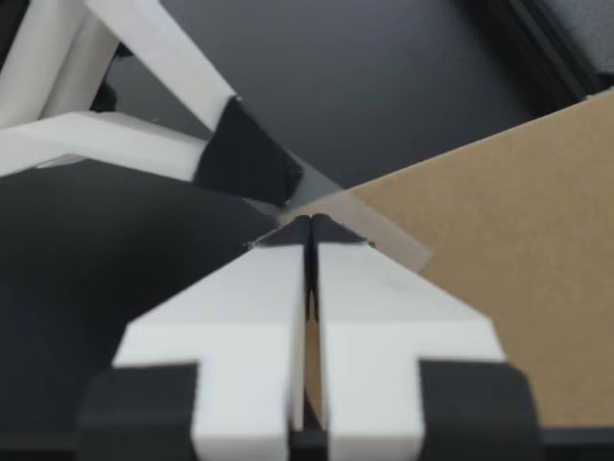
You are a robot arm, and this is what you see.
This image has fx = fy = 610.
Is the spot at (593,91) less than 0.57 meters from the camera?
yes

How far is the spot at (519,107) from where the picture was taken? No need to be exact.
0.33 meters.

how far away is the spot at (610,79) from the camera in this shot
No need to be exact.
Depth: 0.30 meters.

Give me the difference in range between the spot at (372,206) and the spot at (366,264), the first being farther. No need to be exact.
0.09 meters.

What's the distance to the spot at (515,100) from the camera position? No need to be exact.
0.33 meters, roughly.

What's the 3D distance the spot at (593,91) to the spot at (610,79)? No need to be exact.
Approximately 0.01 meters.

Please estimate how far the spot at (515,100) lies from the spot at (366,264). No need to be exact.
Close to 0.27 meters.

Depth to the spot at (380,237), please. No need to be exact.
About 0.16 meters from the camera.

